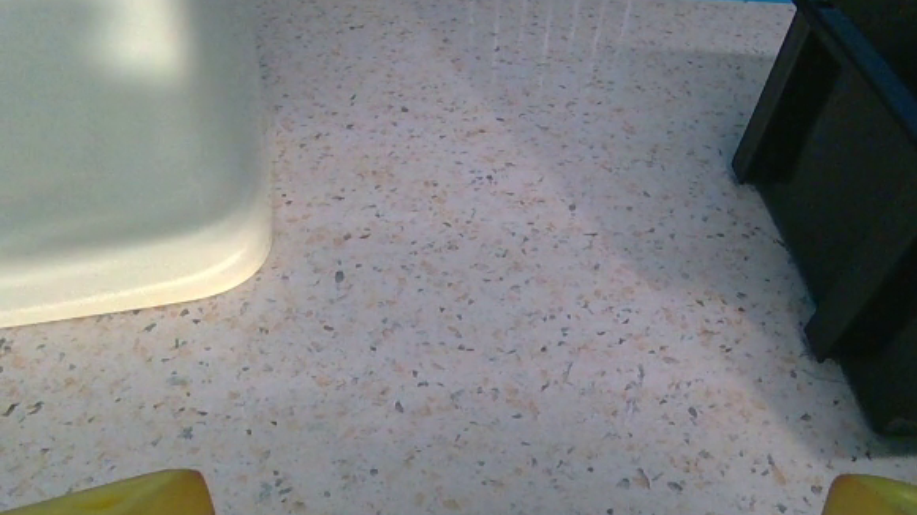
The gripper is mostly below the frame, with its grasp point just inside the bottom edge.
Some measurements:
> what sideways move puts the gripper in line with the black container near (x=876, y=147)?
right: 0.106 metres
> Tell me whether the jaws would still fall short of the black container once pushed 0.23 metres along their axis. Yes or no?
no
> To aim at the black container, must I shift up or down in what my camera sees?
up
